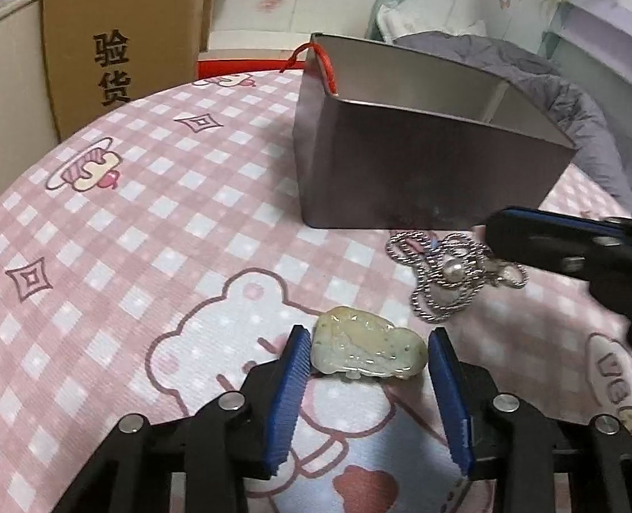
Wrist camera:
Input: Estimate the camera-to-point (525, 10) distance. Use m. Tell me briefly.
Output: 1.36 m, roughly.
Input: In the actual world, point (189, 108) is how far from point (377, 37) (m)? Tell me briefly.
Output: They're about 1.51 m apart.
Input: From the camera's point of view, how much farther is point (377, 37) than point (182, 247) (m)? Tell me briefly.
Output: Roughly 1.23 m.
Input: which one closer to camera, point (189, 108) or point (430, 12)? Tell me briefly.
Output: The nearer one is point (189, 108).
